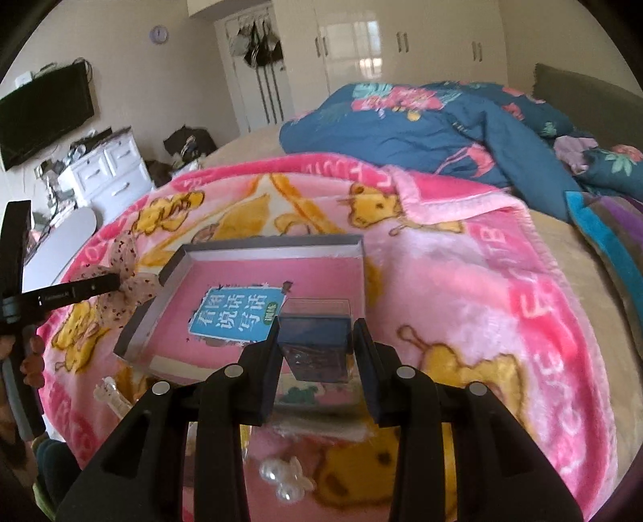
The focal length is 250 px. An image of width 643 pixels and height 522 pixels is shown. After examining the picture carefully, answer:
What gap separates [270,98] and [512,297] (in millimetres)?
3421

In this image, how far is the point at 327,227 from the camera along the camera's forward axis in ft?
1.366

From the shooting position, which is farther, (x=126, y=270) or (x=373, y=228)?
(x=373, y=228)

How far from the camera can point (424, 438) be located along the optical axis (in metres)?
0.045

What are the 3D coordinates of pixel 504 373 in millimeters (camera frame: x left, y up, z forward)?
(-188, -112, 180)

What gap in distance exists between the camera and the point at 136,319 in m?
0.268

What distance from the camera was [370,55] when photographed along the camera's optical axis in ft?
5.669

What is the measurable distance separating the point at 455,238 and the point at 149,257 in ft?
1.885

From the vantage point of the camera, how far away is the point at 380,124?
45.2 centimetres

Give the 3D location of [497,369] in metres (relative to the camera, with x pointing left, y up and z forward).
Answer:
(-0.181, -0.108, 0.186)

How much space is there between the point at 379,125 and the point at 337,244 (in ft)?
1.000

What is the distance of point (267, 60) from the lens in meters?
2.248

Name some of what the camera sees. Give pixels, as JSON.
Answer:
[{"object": "clear lid", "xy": [316, 341]}]

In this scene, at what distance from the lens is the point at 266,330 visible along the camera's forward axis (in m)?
0.273

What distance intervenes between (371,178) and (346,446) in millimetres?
442

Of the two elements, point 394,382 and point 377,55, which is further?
point 377,55

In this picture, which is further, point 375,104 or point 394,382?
point 375,104

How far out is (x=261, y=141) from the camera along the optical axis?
43.53 inches
